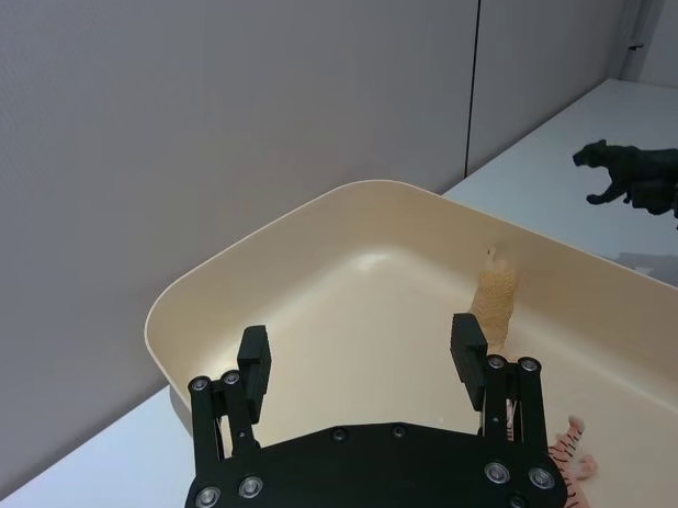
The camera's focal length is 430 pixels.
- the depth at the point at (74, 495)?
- 26.8 centimeters or so.
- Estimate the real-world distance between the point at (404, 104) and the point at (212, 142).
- Straight line: 20.0 centimeters.
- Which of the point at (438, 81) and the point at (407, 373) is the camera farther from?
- Probably the point at (438, 81).
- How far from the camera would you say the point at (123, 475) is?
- 27.6 centimeters.
